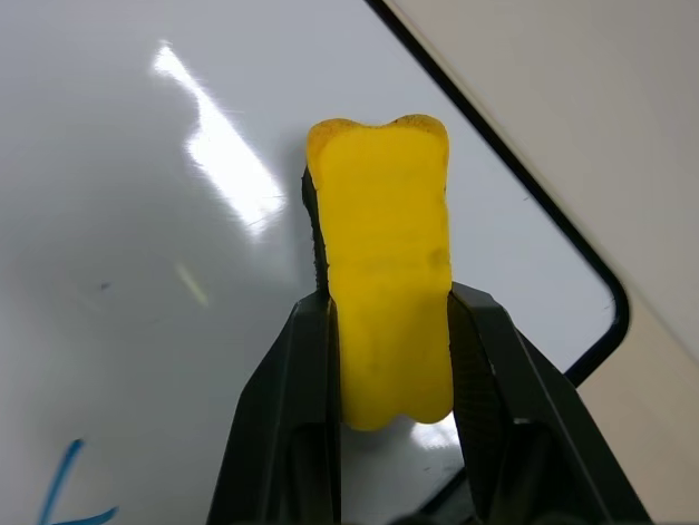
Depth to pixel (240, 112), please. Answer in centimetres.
Estimated at 11.7 cm.
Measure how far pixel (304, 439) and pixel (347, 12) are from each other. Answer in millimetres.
Around 115 mm.
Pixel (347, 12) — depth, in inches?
It's about 4.9 in away.
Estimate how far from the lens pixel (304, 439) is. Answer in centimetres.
I'd say 6.3 cm.
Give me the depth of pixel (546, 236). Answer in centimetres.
Estimated at 12.3 cm.
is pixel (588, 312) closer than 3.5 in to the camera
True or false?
false
